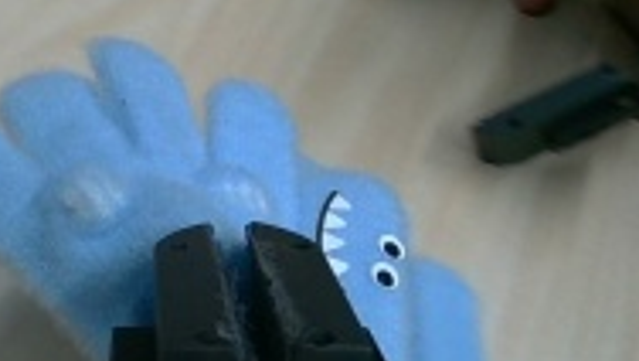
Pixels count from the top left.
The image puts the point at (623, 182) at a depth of 26.7 cm.
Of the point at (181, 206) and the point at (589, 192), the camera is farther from the point at (589, 192).
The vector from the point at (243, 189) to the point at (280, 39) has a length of 10.8 cm.
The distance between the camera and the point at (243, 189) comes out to 15.0 cm.
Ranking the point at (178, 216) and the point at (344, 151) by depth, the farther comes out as the point at (344, 151).
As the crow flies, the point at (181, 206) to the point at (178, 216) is 0.4 cm.
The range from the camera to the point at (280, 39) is 24.7 cm.
